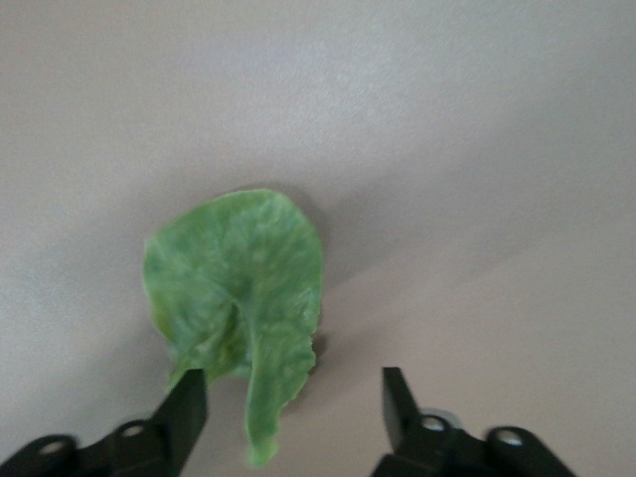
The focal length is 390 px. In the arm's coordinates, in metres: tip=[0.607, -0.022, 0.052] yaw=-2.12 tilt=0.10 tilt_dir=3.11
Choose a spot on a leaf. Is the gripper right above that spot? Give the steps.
Leaf: pixel (233, 270)
Going straight down, the gripper lands at: (295, 340)
Offset right in the picture ~ -0.031 m
Offset up in the picture ~ 0.037 m
Picture right, in the arm's axes = (cos(yaw), sin(yaw)) = (cos(-2.12), sin(-2.12)) = (-0.522, -0.853)
Picture up, in the arm's axes = (-sin(yaw), cos(yaw)) = (0.853, -0.522)
Move = offset right * picture right + offset up * picture up = -0.031 * (-0.522, -0.853) + 0.037 * (0.853, -0.522) = (0.048, 0.007) m
Target = tip + move = (0.607, -0.022) + (0.048, 0.007) = (0.655, -0.015) m
Length of the move = sqrt(0.048**2 + 0.007**2) = 0.049 m
Lined up (within 0.02 m)? 0.049 >= 0.02, so no
